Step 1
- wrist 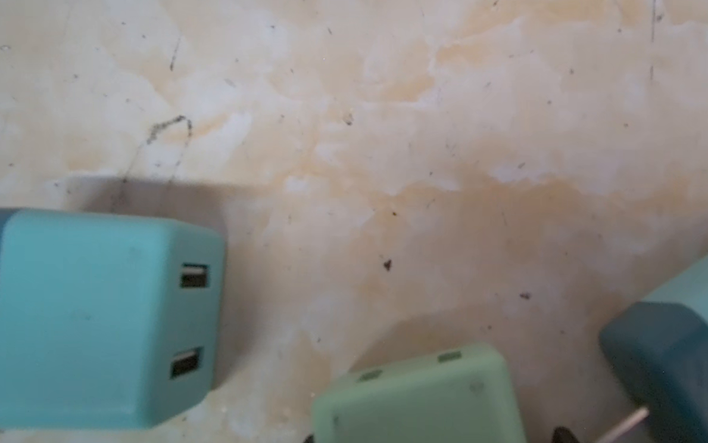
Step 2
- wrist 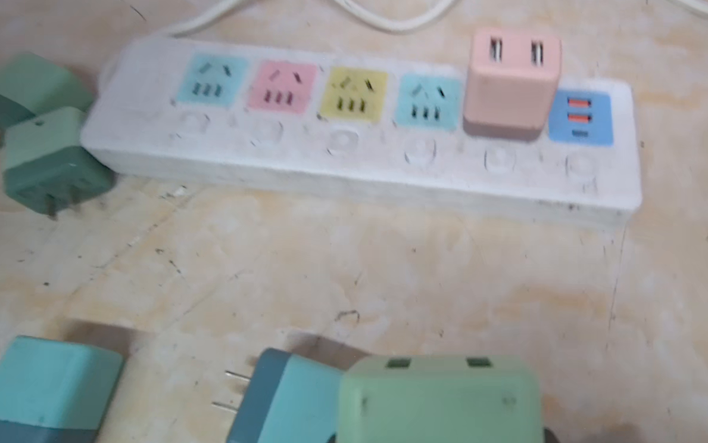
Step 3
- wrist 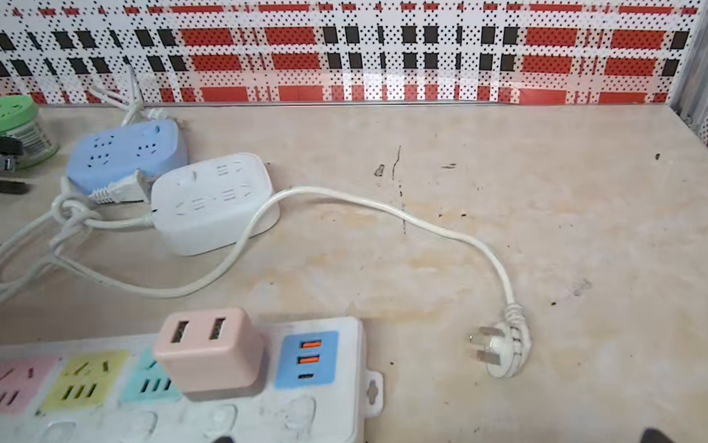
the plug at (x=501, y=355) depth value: 9.3 in
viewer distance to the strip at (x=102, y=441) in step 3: 9.2 in
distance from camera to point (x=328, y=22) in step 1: 4.6 in
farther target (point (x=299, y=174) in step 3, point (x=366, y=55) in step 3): point (x=366, y=55) in step 3
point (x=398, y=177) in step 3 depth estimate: 16.7 in
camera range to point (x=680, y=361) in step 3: 9.0 in
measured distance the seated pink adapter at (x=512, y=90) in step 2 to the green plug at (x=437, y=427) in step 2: 5.6 in
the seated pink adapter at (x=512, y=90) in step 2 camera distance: 6.7 in
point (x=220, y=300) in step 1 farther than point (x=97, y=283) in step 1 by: 0.8 in
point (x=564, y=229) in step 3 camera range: 13.1 in
